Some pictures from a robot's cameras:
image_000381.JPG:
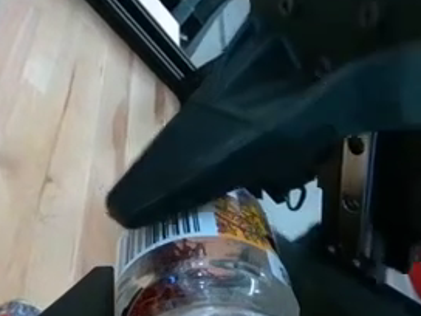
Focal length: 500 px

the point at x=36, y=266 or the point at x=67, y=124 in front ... point at x=36, y=266
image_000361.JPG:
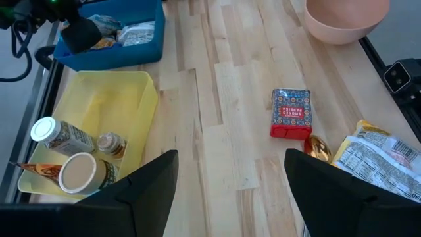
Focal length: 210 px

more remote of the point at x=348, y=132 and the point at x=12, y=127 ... point at x=12, y=127
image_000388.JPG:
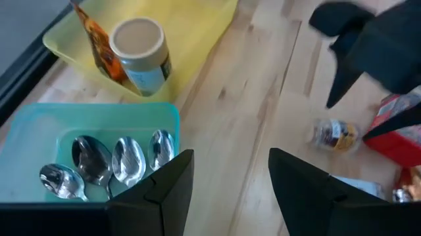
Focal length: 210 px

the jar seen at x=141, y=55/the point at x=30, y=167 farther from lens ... point at x=30, y=167
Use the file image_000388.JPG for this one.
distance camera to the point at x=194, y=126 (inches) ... 12.1
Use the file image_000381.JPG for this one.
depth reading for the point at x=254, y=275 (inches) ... 3.6
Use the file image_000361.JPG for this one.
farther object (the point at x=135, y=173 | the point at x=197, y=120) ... point at x=197, y=120
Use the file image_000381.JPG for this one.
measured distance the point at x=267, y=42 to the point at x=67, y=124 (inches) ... 13.0
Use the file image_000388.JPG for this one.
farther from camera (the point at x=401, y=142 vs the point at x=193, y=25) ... point at x=193, y=25
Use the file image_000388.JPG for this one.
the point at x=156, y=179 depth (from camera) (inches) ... 2.8
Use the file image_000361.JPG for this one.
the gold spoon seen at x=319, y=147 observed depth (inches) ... 14.3
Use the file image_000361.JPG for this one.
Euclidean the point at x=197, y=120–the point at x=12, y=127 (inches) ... 77.7
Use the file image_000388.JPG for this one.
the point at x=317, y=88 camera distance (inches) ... 13.2
